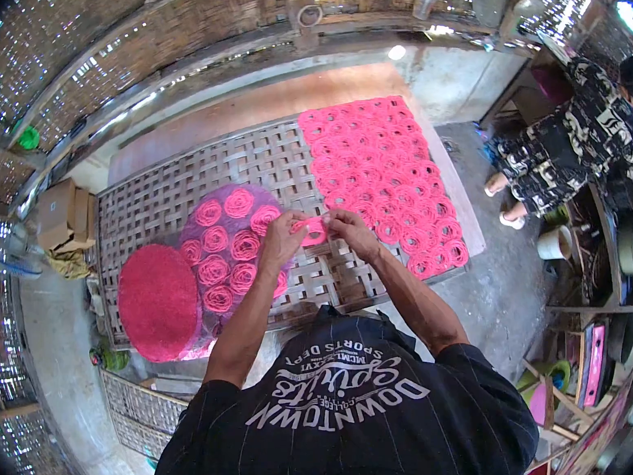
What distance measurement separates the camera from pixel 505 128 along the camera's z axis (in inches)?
48.17

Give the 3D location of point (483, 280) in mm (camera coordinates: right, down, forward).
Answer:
(967, 255, 1202)

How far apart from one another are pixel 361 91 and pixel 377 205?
0.422 meters

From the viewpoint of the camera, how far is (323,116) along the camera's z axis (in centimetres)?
68.0

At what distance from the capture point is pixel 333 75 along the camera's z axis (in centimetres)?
72.3

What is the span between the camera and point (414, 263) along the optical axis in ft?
1.998

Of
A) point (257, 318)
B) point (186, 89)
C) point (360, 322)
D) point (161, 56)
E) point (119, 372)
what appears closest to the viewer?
point (257, 318)

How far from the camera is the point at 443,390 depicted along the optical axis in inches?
8.24

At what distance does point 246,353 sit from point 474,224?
66.5 centimetres

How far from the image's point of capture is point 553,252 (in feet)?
3.378

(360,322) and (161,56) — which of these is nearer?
(360,322)

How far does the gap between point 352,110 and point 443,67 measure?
0.660m

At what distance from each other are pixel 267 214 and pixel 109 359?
1.418m

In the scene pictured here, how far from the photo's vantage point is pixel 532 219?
1.251m

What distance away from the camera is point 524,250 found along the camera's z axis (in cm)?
118.7

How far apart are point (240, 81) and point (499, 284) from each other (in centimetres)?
165.0

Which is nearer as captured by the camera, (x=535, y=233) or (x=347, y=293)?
(x=347, y=293)

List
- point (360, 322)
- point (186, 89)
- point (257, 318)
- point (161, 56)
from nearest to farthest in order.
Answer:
point (257, 318)
point (360, 322)
point (161, 56)
point (186, 89)

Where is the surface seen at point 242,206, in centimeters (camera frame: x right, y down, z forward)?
(-19.6, -8.1, 64.6)

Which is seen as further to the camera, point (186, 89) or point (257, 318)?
point (186, 89)

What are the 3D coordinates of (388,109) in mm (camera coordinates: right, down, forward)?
(222, -393, 677)

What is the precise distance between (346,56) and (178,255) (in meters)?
0.880

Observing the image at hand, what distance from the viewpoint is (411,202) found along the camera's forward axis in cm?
63.2
